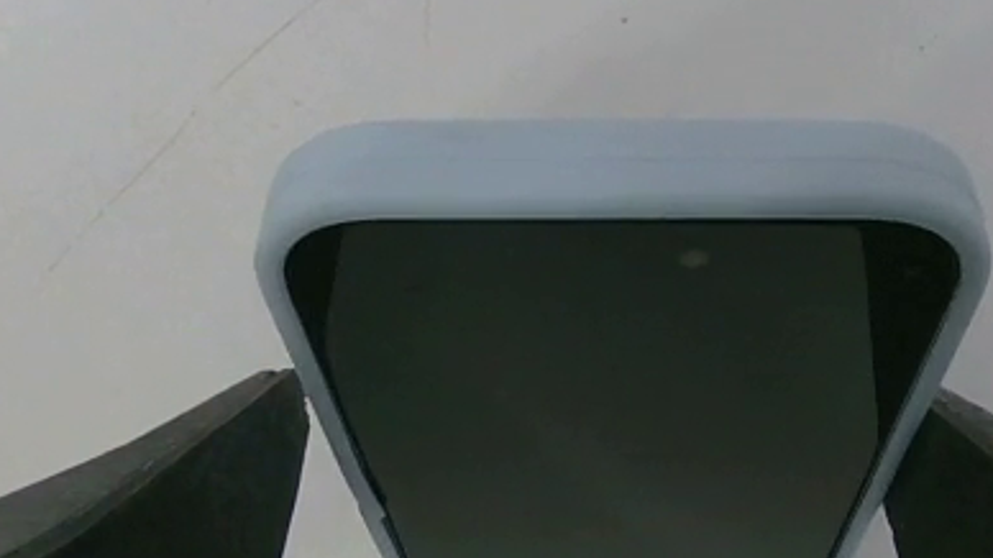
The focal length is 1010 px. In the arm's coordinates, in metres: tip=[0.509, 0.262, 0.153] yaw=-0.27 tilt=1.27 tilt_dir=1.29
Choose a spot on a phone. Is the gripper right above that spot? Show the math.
Phone: at (620, 426)
Going straight down, the gripper lands at: (584, 392)
Offset right in the image ≈ 0.004 m
Offset up in the image ≈ -0.011 m
Image right, in the arm's axes = (cos(yaw), sin(yaw)) = (cos(-0.27), sin(-0.27)) = (0.964, -0.267)
Image up, in the arm's axes = (-sin(yaw), cos(yaw)) = (0.267, 0.964)
Move = offset right × image right + offset up × image up = 0.004 × (0.964, -0.267) + (-0.011) × (0.267, 0.964) = (0.001, -0.012) m
Goal = tip + move = (0.509, 0.262) + (0.001, -0.012) = (0.510, 0.250) m
Length of the move = √(0.001² + (-0.012)²) = 0.012 m
Lined up (within 0.02 m)? 0.012 < 0.02, so yes
